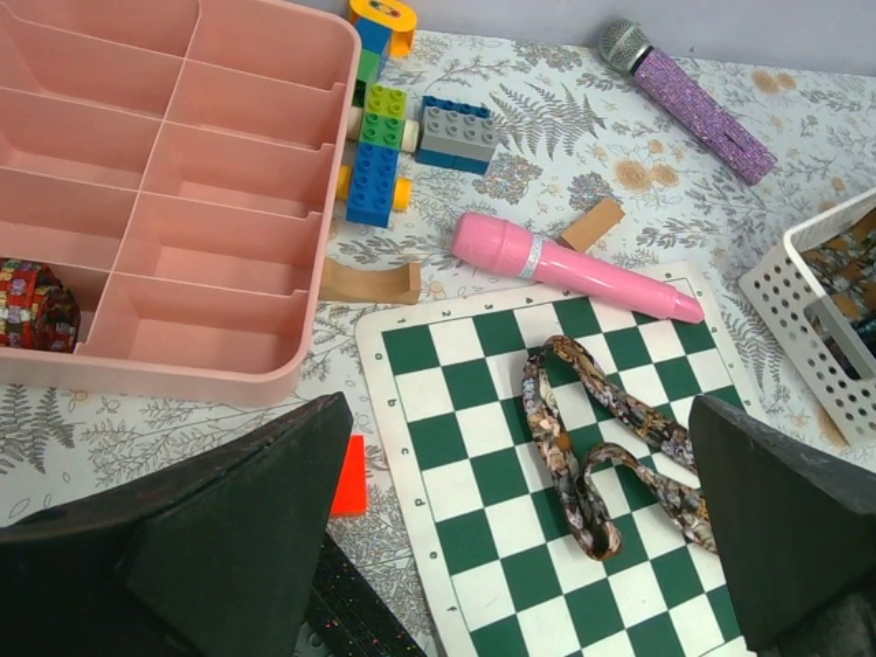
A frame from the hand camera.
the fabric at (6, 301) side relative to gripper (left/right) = left
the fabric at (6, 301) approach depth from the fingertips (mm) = 127
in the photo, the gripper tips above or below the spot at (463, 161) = below
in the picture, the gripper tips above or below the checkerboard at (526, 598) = above
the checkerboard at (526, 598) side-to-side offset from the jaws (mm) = right 4
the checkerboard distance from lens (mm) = 408
